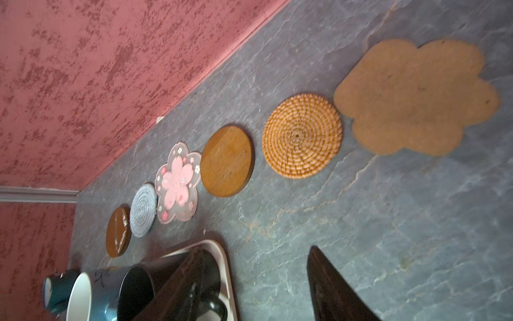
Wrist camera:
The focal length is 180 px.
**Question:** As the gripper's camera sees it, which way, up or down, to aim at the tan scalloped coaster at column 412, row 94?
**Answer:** Up

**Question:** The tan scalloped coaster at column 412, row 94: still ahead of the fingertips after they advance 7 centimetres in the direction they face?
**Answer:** Yes

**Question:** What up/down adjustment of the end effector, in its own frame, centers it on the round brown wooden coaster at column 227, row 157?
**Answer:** 4.3 centimetres down

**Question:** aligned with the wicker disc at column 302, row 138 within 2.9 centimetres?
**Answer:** No

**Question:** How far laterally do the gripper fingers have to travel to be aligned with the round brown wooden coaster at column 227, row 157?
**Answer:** 4.5 centimetres left

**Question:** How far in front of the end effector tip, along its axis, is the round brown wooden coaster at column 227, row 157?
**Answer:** 19.8 centimetres

